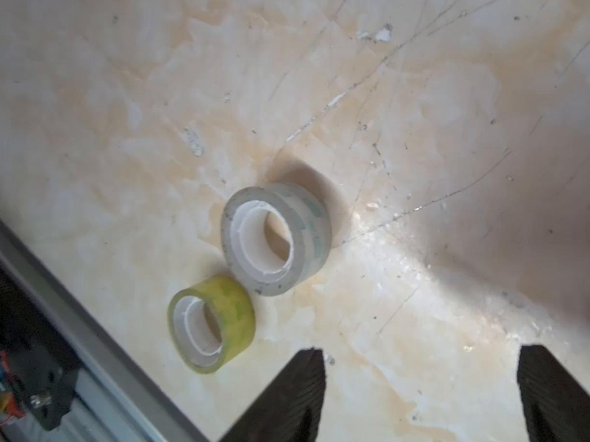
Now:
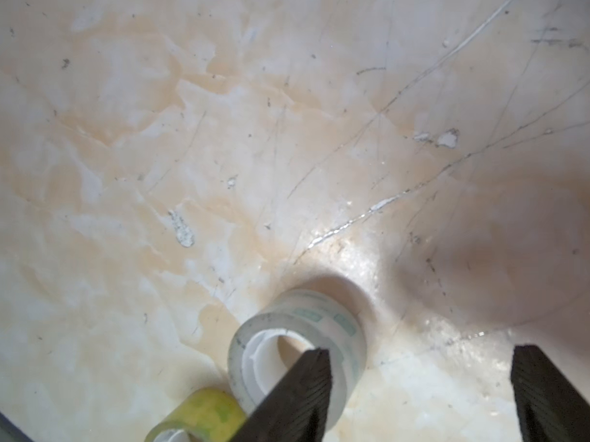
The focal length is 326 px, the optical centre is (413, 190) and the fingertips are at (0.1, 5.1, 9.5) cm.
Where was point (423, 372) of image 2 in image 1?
[376, 248]
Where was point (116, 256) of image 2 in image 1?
[151, 170]
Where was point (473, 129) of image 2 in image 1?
[402, 22]
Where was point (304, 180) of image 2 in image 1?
[278, 88]
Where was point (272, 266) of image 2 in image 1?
[258, 164]
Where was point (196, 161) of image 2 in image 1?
[202, 84]
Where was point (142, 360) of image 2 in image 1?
[172, 255]
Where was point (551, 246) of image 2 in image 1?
[472, 120]
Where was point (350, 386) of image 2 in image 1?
[317, 264]
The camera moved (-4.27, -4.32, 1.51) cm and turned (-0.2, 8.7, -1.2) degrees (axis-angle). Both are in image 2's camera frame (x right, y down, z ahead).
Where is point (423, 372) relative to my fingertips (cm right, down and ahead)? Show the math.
Same point in image 1: (376, 248)
Lens distortion: small
Corrected for the turn = (376, 248) rotated by (0.2, -8.7, 1.2) degrees = (323, 247)
Parallax in y = 247 - 372 = -125 px
Pixels from centre = 247 - 190 = 57 px
Depth = (focal length * move down - pixels from centre * move ahead) / parallax = (326 * (-4.32) - 57 * 1.51) / (-125) = (-1408.32 - 86.07) / (-125) = -1494.39 / (-125) = 12.0 cm
Right of the camera ~ 0.4 cm
Down from the camera ~ 6.3 cm
Offset = (right, down, depth) - fingertips = (0.4, 6.3, 12.0) - (0.1, 5.1, 9.5) = (0.3, 1.2, 2.5) cm
Between the fingers? no
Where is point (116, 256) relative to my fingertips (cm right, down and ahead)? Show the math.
Same point in image 1: (151, 170)
Lens distortion: small
Corrected for the turn = (151, 170) rotated by (0.2, -8.7, 1.2) degrees = (58, 159)
Parallax in y = 159 - 256 = -97 px
Pixels from centre = 159 - 190 = -31 px
Depth = (focal length * move down - pixels from centre * move ahead) / parallax = (326 * (-4.32) - (-31) * 1.51) / (-97) = (-1408.32 - (-46.81)) / (-97) = -1361.51 / (-97) = 14.0 cm
Right of the camera = (x - centre x) * depth / focal length = (116 - 413) * 14.0 / 326 = -12.8 cm
Down from the camera = (y - centre y) * depth / focal length = (256 - 190) * 14.0 / 326 = 2.8 cm
Offset = (right, down, depth) - fingertips = (-12.8, 2.8, 14.0) - (0.1, 5.1, 9.5) = (-12.9, -2.3, 4.5) cm
Between the fingers? no
